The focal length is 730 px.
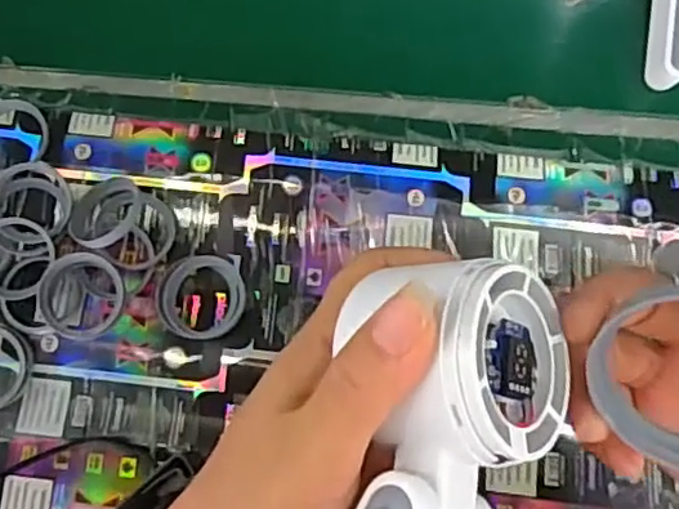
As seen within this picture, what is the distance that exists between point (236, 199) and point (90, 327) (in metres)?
0.14

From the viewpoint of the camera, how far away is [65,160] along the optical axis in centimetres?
54.7

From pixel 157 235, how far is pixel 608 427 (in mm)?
387

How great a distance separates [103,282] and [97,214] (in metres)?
0.05

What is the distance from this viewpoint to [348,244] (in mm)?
560

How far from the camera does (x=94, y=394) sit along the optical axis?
0.54m

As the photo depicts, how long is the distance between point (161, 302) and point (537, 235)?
286 mm

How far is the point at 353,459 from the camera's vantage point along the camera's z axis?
0.697 ft

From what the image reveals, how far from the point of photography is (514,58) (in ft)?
2.37

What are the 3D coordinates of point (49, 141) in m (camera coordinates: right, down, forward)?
(-0.227, -0.089, 0.548)

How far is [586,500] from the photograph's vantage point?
54.3 centimetres

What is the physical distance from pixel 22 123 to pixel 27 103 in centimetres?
1.7

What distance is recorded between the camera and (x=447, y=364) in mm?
203

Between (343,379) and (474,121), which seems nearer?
(343,379)

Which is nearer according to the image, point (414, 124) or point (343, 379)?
point (343, 379)

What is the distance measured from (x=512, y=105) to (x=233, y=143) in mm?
224

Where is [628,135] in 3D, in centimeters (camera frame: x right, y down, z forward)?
(22.3, -9.5, 58.0)

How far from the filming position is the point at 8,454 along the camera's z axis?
0.53 metres

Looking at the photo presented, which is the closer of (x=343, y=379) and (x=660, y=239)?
(x=343, y=379)

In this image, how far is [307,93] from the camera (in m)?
0.58

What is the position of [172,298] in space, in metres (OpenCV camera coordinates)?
(-0.125, 0.031, 0.539)
